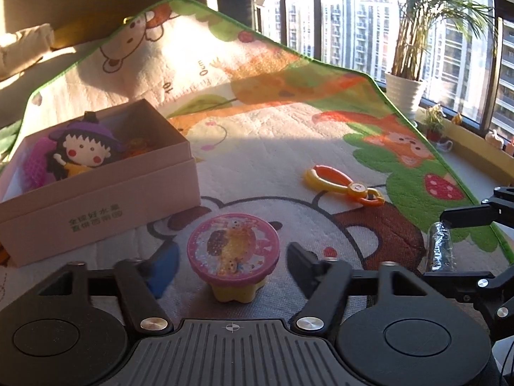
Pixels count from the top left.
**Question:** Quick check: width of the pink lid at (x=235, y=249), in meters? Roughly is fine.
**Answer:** Roughly 0.05 m.

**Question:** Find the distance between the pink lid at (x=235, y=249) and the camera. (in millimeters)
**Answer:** Roughly 149 mm.

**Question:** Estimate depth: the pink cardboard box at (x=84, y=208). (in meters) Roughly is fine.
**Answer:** Roughly 0.19 m.

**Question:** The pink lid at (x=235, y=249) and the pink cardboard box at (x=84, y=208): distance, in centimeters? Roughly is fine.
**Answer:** Roughly 13 cm.

